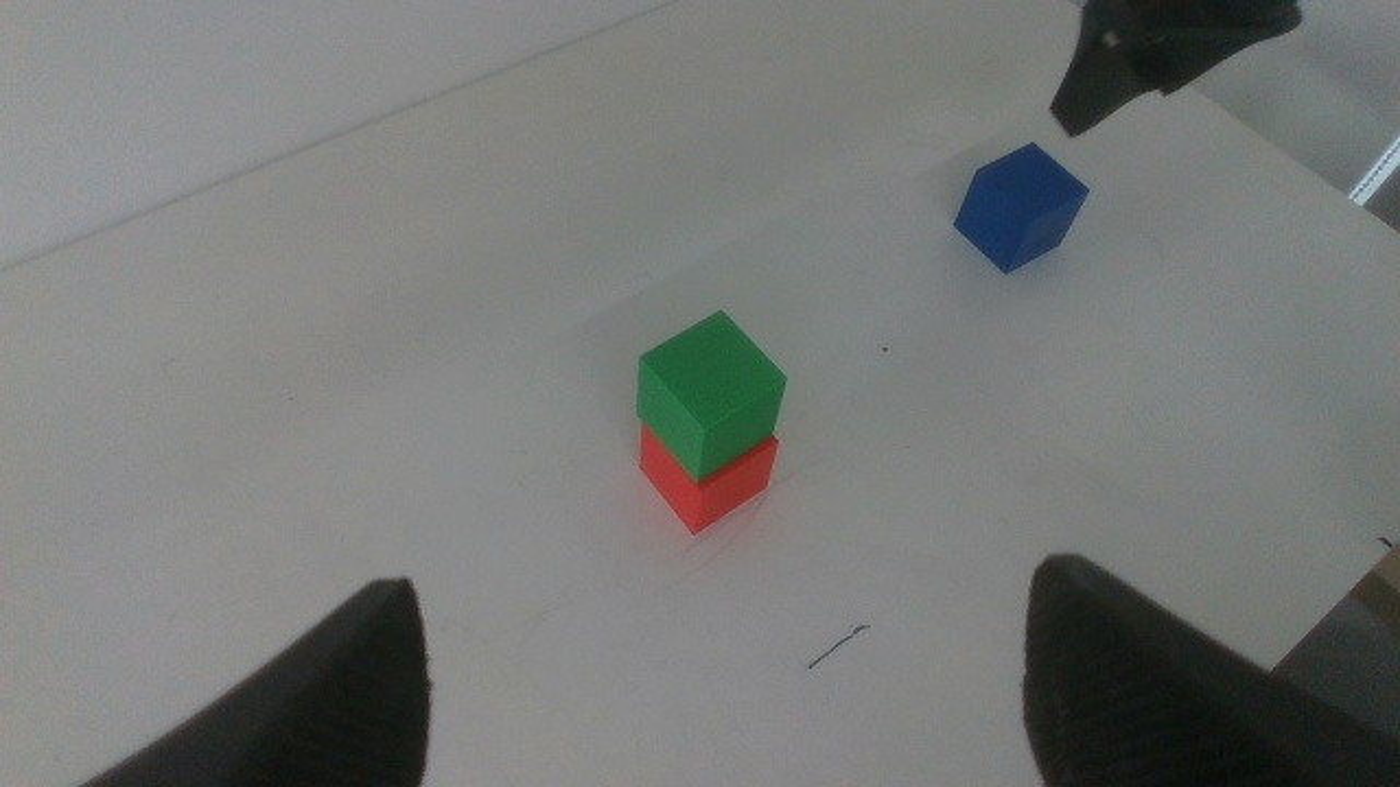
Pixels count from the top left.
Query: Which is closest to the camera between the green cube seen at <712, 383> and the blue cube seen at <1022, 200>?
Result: green cube
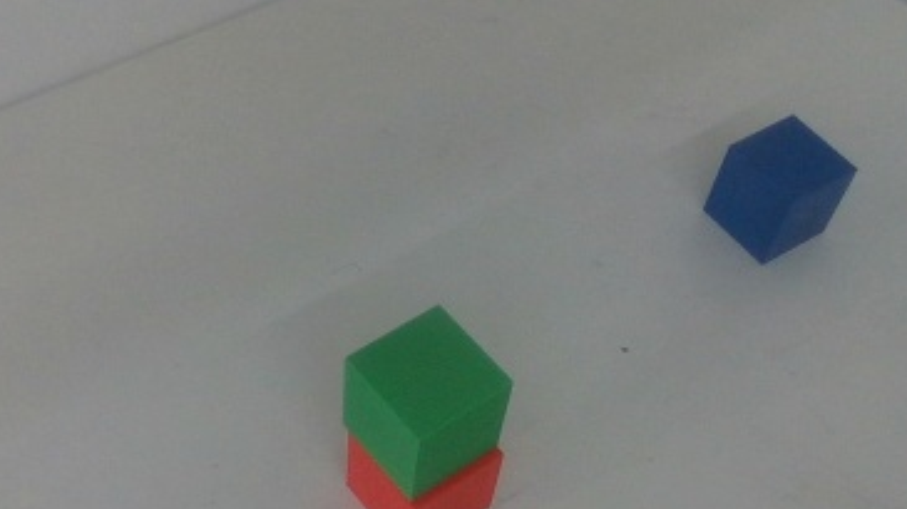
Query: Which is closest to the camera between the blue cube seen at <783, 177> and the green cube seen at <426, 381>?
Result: green cube
